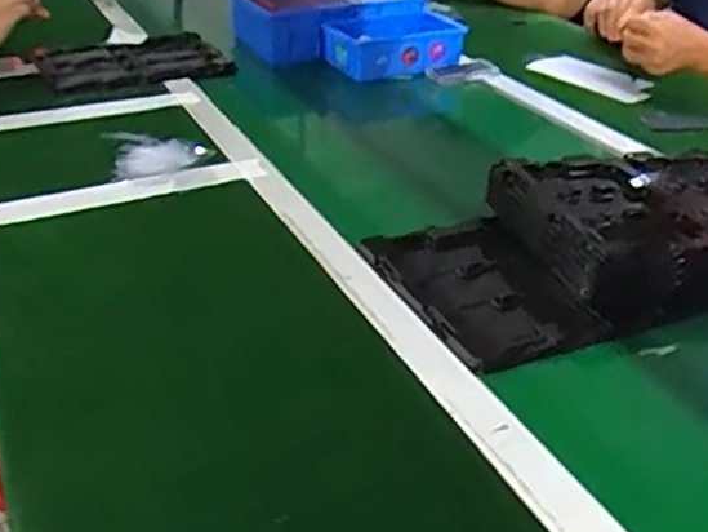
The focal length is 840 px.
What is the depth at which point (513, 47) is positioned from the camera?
144.2 cm

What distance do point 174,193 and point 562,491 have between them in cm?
56.5

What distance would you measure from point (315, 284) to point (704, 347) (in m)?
0.45

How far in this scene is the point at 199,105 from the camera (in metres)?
1.13

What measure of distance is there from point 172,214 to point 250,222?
0.293 ft

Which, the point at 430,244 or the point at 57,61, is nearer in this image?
the point at 430,244

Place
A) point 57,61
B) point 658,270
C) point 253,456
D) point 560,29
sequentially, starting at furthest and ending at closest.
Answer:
point 560,29, point 57,61, point 253,456, point 658,270

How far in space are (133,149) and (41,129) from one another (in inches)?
5.25

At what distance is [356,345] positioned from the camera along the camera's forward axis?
1057mm

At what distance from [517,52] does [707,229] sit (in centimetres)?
75.9

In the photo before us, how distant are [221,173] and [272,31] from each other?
471 mm

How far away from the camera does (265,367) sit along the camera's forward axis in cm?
105.3

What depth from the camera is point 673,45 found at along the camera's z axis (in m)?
1.18

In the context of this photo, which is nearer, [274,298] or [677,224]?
[677,224]

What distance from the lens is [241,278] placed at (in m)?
0.98

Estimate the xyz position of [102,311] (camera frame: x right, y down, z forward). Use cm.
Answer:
(-29.1, 5.3, 96.1)

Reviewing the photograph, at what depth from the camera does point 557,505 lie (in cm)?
55.1

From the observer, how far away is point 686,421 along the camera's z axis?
0.70 m

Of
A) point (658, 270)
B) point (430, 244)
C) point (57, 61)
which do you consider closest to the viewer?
point (658, 270)

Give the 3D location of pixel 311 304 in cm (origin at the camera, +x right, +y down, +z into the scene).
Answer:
(-5.2, 4.7, 102.3)

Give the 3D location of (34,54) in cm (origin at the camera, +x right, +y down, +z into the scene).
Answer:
(-47.4, -31.3, 123.7)

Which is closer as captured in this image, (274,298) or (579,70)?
(274,298)

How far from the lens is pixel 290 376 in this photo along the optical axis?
3.511 ft
